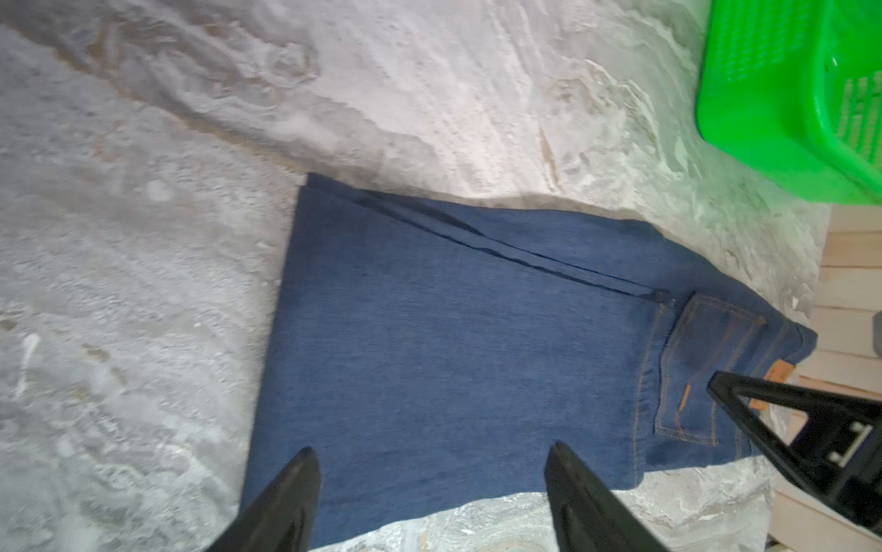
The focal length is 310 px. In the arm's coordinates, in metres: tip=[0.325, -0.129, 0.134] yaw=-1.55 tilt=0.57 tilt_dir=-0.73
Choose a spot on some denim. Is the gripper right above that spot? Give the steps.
Denim: pixel (476, 334)
Spot straight below the gripper: (357, 360)
Offset right in the image ~ 0.090 m
Offset up in the image ~ 0.008 m
Image right, in the arm's axes = (cos(yaw), sin(yaw)) = (cos(-1.55), sin(-1.55)) = (0.021, -1.000)
Image up, in the arm's axes = (-sin(yaw), cos(yaw)) = (1.000, 0.021)
Move = offset right * image right + offset up * image up = 0.090 * (0.021, -1.000) + 0.008 * (1.000, 0.021) = (0.010, -0.090) m
New position = tip + move = (0.325, -0.129) + (0.010, -0.090) = (0.335, -0.219) m
Length of the move = sqrt(0.010**2 + (-0.090)**2) = 0.091 m
Lined up (within 0.02 m)? 0.091 >= 0.02, so no
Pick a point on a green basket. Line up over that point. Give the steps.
Green basket: pixel (791, 73)
Spot straight below the gripper: (357, 360)
Offset right in the image ~ 0.331 m
Offset up in the image ~ 0.200 m
Image right, in the arm's axes = (cos(yaw), sin(yaw)) = (cos(-1.55), sin(-1.55)) = (0.021, -1.000)
Image up, in the arm's axes = (-sin(yaw), cos(yaw)) = (1.000, 0.021)
Move = offset right * image right + offset up * image up = 0.331 * (0.021, -1.000) + 0.200 * (1.000, 0.021) = (0.207, -0.327) m
New position = tip + move = (0.325, -0.129) + (0.207, -0.327) = (0.532, -0.456) m
Length of the move = sqrt(0.207**2 + (-0.327)**2) = 0.387 m
Lined up before the move (within 0.02 m)? 0.387 >= 0.02, so no
